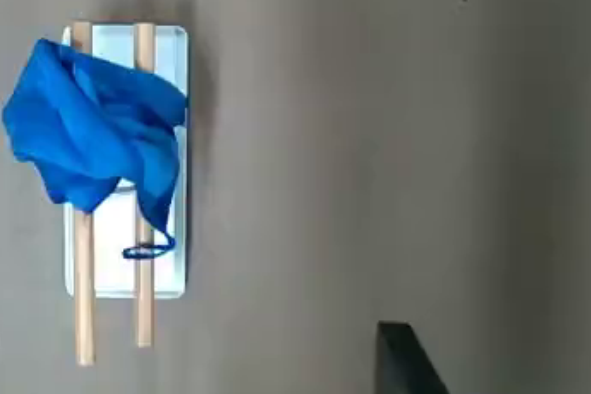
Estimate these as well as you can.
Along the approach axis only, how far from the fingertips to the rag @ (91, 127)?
0.250 m
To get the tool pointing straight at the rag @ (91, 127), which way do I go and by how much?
left by 0.075 m / up by 0.013 m
